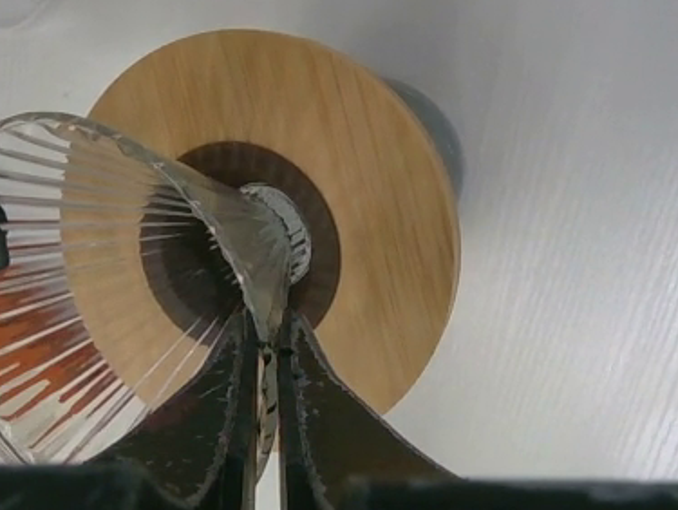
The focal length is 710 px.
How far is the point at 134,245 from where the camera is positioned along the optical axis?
193 millimetres

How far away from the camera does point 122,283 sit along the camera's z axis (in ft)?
0.648

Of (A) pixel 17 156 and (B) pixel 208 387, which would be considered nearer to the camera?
(B) pixel 208 387

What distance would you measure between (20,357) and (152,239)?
47 millimetres

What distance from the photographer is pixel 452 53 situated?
0.301 metres

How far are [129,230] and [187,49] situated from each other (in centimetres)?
5.1

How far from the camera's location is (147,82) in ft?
0.627

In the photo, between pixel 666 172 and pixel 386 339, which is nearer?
pixel 386 339

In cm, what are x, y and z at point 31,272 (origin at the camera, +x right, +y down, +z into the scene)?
(-8.2, 0.5, 18.4)

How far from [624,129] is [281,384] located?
0.762 feet

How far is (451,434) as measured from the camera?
1.121ft

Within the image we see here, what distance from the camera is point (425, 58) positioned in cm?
30.5

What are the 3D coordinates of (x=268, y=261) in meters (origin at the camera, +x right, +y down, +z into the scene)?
(-0.017, 0.001, 0.165)

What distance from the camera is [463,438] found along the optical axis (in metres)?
0.340

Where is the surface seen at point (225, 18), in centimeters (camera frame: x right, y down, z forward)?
(-5.4, -11.1, 32.7)

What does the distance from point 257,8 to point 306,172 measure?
0.170 m

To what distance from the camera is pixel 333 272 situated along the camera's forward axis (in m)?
0.186

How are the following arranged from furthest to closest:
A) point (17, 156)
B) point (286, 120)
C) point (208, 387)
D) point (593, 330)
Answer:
point (593, 330) → point (286, 120) → point (17, 156) → point (208, 387)

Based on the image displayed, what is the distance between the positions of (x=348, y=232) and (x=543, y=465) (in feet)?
0.662

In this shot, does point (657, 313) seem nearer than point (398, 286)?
No

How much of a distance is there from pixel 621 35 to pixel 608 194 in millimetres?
63

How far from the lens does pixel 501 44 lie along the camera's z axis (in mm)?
294

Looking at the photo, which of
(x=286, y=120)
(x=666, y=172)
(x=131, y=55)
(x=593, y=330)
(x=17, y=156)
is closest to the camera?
(x=17, y=156)
